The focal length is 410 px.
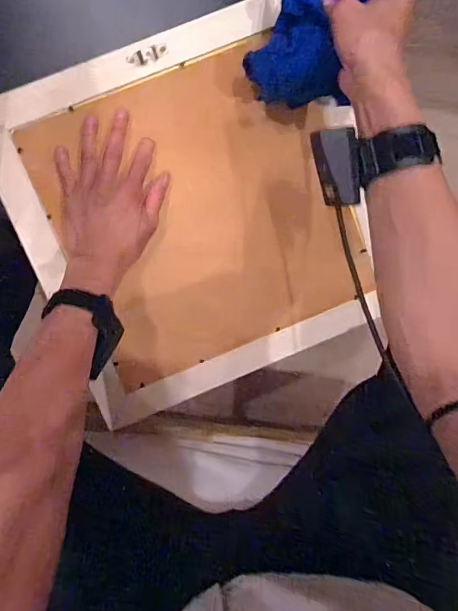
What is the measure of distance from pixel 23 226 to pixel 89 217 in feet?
0.273

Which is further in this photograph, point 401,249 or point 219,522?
point 219,522

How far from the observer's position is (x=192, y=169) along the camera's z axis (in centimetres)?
47.3

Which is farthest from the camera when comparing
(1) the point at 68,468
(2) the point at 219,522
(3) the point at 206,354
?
(3) the point at 206,354

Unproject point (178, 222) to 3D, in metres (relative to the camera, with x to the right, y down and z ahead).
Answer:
(-0.062, -0.103, 0.492)

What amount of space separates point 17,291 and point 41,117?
0.222 metres

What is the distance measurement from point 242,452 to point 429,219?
45.4cm

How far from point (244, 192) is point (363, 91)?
0.179 metres

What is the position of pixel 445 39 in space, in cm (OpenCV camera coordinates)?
(67.0, -82.8, 126.3)

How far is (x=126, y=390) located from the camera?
1.811 feet

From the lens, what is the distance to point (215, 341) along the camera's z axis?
0.559 meters

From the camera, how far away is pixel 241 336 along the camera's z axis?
0.566 meters

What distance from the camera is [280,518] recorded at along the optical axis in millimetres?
490

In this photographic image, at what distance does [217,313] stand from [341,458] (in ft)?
0.637

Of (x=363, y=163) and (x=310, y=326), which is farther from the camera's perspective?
(x=310, y=326)

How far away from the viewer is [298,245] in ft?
1.770

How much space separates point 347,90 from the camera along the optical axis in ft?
1.241

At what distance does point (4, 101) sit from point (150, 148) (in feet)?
0.565

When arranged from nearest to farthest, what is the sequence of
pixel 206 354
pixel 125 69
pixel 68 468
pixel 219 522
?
pixel 68 468 < pixel 125 69 < pixel 219 522 < pixel 206 354

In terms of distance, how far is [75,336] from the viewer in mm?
363

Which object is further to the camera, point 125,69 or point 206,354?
point 206,354

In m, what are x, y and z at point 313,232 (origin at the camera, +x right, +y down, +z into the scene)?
(0.103, -0.095, 0.537)

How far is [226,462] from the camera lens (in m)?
0.657
